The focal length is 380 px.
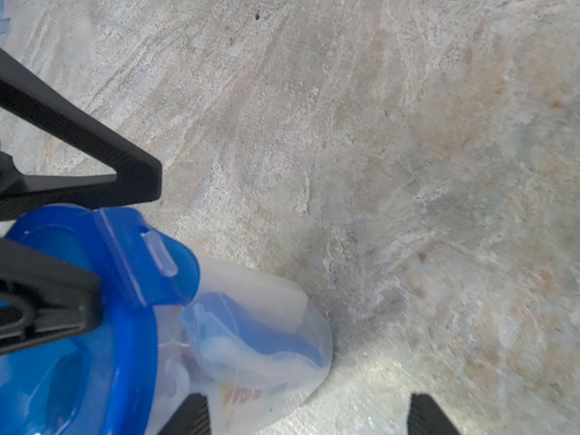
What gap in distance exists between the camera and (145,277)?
106 millimetres

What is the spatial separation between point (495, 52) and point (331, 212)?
0.406 feet

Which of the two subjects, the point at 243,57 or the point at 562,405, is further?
the point at 243,57

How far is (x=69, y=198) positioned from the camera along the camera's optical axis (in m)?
0.145

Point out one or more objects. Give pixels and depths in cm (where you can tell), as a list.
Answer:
- toothpaste tube (243,394): 14.8 cm
- clear plastic cup (266,278)
- round blue lid (31,417): 11.5 cm
- toiletry kits (219,351): 13.0 cm
- blue-white toothbrush (259,336)

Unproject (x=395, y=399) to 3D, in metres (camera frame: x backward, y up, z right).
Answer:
(-0.200, -0.088, 0.055)

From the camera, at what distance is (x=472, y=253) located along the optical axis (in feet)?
0.620

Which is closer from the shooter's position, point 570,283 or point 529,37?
point 570,283

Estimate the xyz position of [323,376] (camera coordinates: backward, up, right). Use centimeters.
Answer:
(-21.5, -8.2, 1.9)

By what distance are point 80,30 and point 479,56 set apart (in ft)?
1.325

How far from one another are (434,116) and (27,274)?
0.195 meters

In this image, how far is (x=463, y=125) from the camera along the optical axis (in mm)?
199

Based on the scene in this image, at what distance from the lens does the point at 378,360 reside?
0.207 meters

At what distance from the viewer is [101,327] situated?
105 mm

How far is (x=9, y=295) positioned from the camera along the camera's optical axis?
0.092 meters

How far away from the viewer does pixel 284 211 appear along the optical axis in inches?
9.89

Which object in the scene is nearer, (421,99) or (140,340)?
(140,340)

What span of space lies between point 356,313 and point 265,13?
0.696 ft
